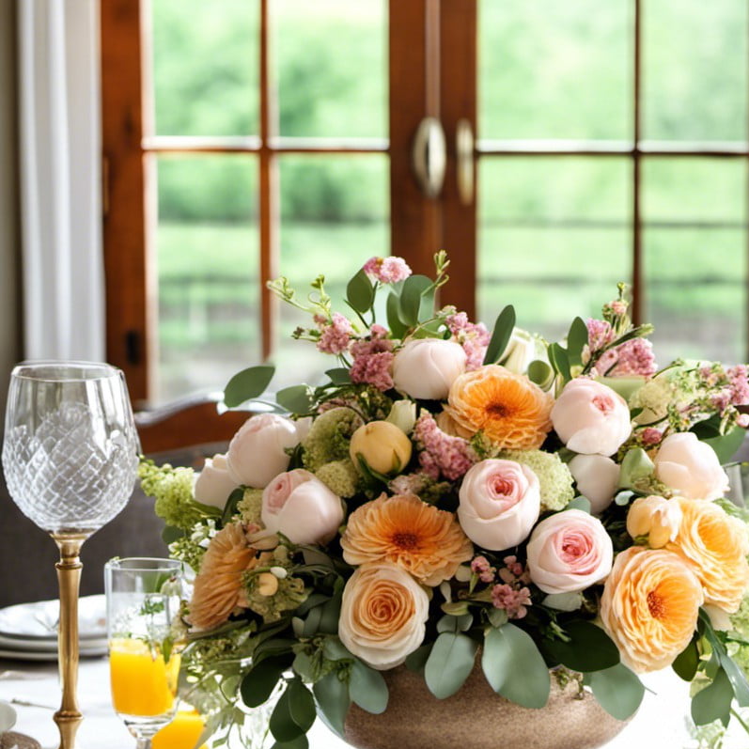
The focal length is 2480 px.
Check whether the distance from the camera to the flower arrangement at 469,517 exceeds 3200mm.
no
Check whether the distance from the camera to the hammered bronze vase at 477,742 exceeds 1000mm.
yes
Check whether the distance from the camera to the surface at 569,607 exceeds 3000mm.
no
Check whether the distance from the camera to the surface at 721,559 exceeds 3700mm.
no
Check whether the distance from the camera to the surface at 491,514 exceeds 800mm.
yes
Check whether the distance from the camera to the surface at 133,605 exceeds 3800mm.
no
